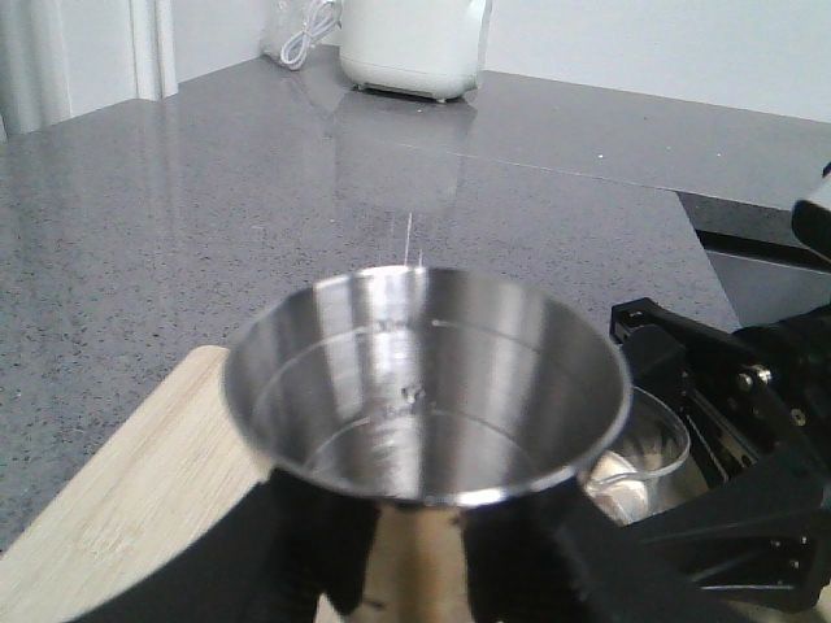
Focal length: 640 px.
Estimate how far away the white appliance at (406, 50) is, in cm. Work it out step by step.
True size ≈ 20.8 cm
Edges: (340, 50), (484, 50)
Apparent size = 484 − 340 = 144 px
Depth = focal length × true size / apparent size = 640 × 20.8 / 144 = 92.4 cm
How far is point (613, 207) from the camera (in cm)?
62.8
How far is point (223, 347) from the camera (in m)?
0.347
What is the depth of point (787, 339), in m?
0.217
